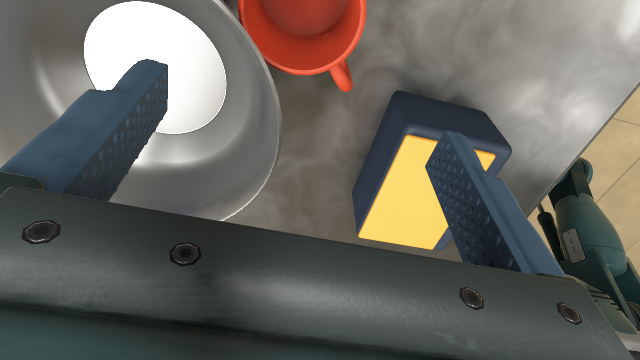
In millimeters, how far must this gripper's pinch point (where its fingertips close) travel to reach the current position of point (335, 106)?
256

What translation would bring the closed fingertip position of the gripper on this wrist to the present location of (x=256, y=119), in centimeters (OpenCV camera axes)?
(-5.9, -3.6, 21.6)

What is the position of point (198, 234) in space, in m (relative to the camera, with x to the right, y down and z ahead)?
(-0.020, 0.009, 0.062)

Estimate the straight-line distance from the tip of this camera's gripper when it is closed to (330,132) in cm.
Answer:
27.1

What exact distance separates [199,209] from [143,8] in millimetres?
193

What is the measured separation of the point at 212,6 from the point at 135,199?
8.32 inches

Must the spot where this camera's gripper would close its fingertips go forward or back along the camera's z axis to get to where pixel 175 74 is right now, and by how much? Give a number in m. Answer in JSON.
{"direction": "forward", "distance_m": 0.217}

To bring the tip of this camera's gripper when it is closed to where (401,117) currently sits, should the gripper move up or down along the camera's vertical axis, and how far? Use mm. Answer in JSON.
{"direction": "up", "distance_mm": 34}

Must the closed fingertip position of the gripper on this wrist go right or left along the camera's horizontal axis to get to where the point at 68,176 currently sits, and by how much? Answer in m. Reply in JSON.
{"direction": "left", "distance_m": 0.051}

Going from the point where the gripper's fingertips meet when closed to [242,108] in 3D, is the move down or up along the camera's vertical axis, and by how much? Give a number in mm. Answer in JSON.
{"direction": "up", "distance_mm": 48}

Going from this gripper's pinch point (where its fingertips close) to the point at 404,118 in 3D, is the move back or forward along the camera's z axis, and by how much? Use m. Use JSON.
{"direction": "forward", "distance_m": 0.190}

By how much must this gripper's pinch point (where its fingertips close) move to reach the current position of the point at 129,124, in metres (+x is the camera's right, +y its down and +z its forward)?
(-0.051, 0.008, -0.044)

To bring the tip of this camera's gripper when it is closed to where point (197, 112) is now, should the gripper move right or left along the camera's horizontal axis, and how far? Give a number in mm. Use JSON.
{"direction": "left", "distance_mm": 126}

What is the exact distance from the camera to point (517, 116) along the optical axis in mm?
411

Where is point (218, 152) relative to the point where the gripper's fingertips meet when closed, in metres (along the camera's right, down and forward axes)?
(-0.106, -0.005, 0.251)

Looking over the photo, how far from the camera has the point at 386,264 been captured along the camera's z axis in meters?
0.068

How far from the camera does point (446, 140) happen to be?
0.151 m

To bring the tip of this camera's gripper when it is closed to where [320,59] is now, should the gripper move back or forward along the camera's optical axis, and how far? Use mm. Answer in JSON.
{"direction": "forward", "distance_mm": 146}

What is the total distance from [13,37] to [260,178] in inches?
9.29

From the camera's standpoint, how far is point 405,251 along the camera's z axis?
550 millimetres
